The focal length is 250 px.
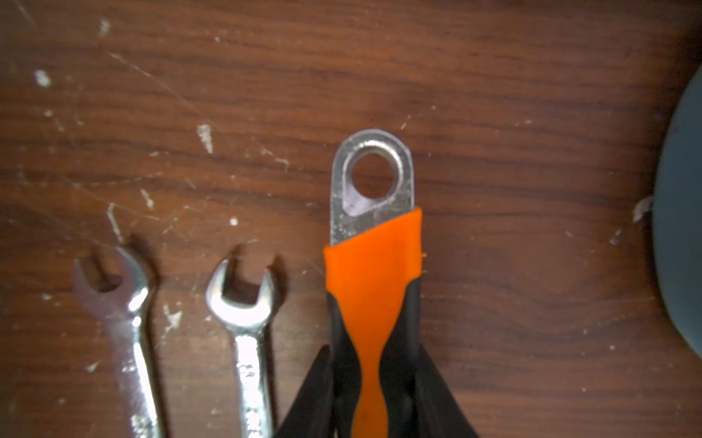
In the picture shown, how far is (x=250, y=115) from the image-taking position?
0.309 ft

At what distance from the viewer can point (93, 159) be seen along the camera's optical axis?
0.308 feet

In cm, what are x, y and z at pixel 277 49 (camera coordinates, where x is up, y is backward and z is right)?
(6.0, -9.2, -3.0)

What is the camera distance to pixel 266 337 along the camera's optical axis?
0.336ft

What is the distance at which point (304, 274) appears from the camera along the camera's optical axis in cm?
10.1

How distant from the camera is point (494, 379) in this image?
0.107 meters

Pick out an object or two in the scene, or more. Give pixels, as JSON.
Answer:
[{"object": "adjustable wrench", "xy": [374, 288]}]

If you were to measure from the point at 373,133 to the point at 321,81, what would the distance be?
1.25 inches

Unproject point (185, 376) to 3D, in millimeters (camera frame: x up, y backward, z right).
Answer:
(-62, -103, -72)

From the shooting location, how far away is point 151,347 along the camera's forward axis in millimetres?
101

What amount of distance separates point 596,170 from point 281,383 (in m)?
0.155

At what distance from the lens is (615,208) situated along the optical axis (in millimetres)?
102

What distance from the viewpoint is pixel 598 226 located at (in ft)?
0.335

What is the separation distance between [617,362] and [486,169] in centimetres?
10.0

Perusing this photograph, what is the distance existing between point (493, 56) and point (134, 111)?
13.9 cm
